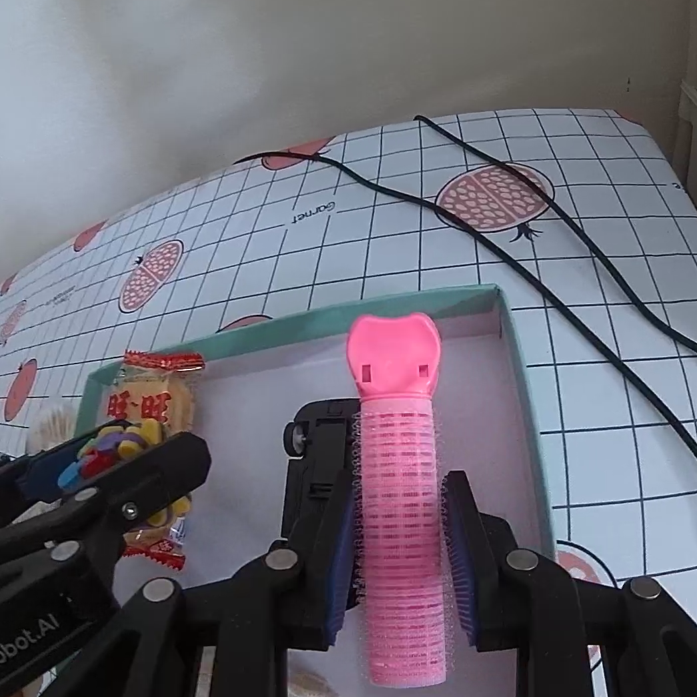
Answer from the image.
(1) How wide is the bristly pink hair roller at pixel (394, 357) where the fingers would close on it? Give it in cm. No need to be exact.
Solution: 2 cm
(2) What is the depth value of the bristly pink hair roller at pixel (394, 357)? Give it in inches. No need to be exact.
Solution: 5 in
